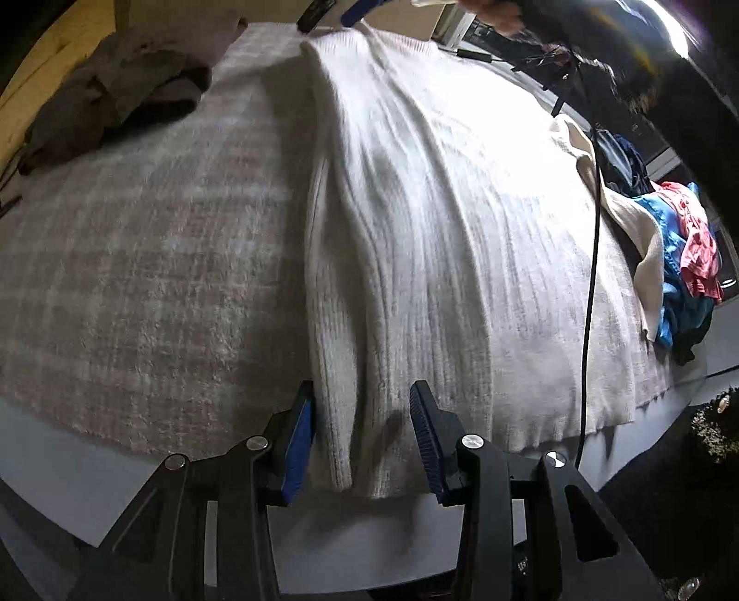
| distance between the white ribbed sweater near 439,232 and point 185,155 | 7.1 in |
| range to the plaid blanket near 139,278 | 4.5 in |
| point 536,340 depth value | 6.3 in |
